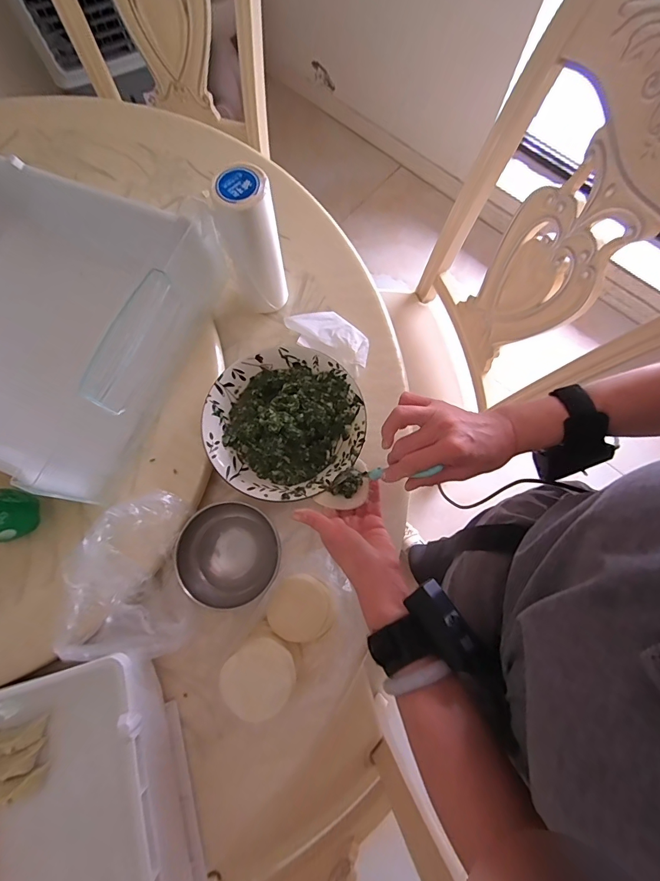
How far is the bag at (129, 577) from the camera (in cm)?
45.8
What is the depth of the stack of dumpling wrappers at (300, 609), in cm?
48.7
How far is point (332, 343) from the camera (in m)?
0.585
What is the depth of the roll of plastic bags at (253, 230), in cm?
52.7
